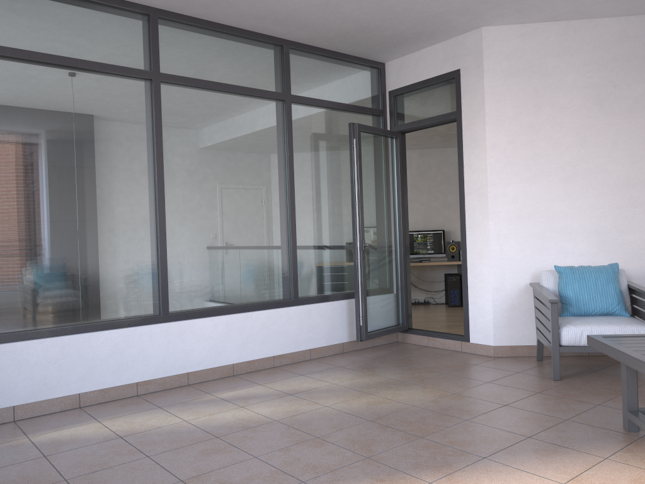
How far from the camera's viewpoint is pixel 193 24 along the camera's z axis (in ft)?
14.6

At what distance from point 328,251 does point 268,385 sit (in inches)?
60.9

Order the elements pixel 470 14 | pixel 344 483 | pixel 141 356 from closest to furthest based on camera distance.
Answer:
pixel 344 483, pixel 141 356, pixel 470 14

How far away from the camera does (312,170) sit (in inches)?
205

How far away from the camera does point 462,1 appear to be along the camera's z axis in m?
4.35

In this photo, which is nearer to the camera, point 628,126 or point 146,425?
point 146,425

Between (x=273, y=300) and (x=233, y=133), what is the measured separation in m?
1.48

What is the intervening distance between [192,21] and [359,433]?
3.36 m

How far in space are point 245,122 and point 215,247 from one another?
3.62ft

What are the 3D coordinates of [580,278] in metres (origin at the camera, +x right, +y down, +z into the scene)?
(2.04, 0.29, 4.41)

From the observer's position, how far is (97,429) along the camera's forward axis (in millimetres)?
3350

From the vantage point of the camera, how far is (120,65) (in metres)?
4.08

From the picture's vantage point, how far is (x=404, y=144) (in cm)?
584

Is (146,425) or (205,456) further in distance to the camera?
(146,425)

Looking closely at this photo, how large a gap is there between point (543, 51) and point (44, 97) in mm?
3999

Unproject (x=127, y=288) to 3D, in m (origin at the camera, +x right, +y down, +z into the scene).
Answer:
(-1.43, 0.34, 4.10)

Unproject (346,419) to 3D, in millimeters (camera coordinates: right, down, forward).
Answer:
(146, 1069, 3366)

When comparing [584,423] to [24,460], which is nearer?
[24,460]

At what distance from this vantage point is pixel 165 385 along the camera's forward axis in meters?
4.21

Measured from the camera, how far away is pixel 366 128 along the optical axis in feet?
17.1

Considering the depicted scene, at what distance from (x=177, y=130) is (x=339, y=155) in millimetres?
1682

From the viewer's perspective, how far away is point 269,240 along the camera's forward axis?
4.90 m

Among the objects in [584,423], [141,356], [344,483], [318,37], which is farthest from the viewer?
[318,37]
